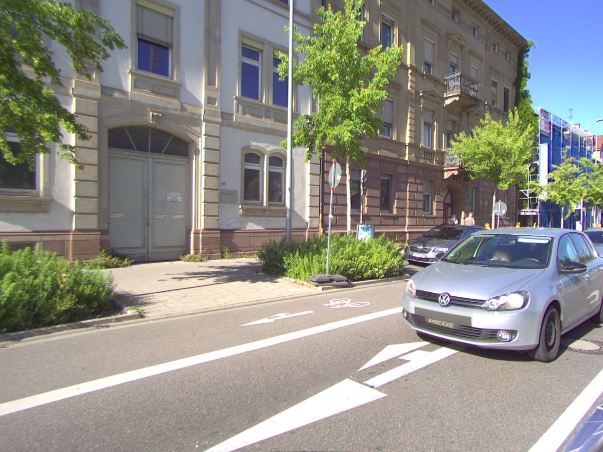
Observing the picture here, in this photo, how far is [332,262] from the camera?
30.3 feet

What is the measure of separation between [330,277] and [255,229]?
5.58 m

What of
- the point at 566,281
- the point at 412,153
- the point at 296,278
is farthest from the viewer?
the point at 412,153

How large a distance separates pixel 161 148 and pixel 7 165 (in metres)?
3.91

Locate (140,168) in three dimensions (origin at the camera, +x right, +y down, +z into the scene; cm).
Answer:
(-492, -169, 1152)

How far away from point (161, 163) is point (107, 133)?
1.69 metres

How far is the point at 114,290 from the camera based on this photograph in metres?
7.62

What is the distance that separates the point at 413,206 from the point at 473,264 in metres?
15.4

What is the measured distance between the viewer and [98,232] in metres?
10.4

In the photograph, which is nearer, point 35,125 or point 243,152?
point 35,125

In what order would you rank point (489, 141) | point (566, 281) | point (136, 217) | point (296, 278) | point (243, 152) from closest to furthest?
point (566, 281) < point (296, 278) < point (136, 217) < point (243, 152) < point (489, 141)

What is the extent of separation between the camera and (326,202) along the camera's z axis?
15737 millimetres

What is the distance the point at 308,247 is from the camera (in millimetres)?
10040

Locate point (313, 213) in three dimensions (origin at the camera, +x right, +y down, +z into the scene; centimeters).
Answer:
(51, -49, 1530)

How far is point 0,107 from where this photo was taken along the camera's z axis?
20.9 ft

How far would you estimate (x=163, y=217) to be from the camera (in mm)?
11988

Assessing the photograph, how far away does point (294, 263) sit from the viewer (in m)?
9.53

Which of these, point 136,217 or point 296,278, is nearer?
point 296,278

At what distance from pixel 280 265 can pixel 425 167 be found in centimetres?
1338

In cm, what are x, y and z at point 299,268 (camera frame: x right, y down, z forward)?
(-5, 104, 954)

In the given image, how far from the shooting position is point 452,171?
2110 centimetres

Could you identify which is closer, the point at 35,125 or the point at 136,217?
the point at 35,125

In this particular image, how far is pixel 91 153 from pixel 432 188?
56.2 ft
